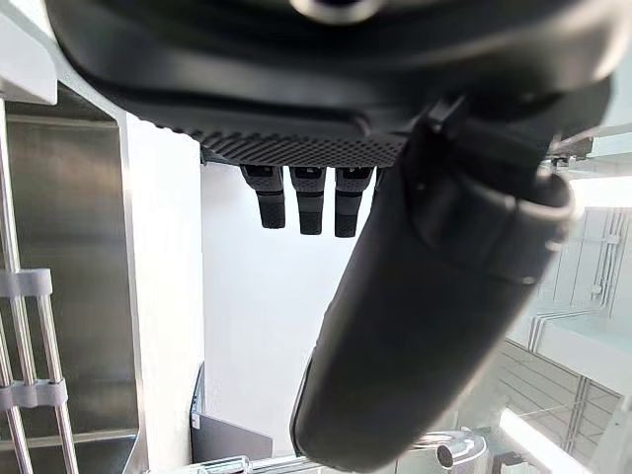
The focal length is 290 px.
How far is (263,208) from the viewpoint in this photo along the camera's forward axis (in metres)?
0.160

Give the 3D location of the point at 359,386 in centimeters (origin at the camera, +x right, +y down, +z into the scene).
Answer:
(0.6, 2.9, 6.3)

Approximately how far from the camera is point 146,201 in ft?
1.352

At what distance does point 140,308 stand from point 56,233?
0.132 metres

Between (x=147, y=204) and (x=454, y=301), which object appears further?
(x=147, y=204)

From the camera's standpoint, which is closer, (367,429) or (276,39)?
(276,39)

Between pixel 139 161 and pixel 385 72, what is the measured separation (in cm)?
43.4

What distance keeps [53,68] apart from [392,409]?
11.05 inches

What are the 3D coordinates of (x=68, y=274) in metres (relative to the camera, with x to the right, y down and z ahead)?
(-0.281, 0.023, 0.312)

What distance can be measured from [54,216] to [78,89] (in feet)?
0.477

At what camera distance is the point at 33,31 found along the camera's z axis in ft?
0.556

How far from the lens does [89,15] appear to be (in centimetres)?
3.7

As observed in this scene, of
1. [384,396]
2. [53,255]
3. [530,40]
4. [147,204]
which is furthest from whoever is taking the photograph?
[147,204]

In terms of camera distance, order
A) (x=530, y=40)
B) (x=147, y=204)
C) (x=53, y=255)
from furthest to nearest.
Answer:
1. (x=147, y=204)
2. (x=53, y=255)
3. (x=530, y=40)

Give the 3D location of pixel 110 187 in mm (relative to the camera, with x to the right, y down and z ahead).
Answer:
(-240, -71, 319)

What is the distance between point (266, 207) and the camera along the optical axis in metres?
0.158

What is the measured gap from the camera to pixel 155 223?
454 millimetres

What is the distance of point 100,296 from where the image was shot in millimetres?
331

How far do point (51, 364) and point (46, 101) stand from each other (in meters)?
0.189

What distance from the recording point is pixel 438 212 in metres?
0.046

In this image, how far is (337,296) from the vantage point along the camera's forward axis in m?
0.064

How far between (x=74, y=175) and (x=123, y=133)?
0.218 ft

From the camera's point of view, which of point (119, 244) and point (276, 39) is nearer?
point (276, 39)
